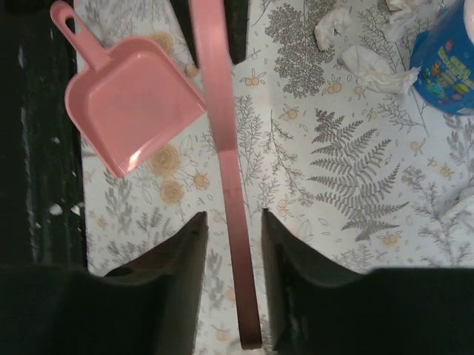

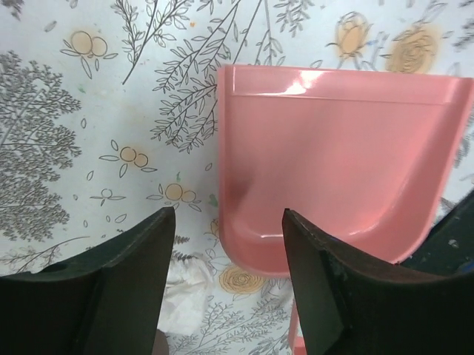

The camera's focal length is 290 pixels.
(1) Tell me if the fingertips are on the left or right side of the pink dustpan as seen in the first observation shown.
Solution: Right.
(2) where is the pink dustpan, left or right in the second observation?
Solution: Right.
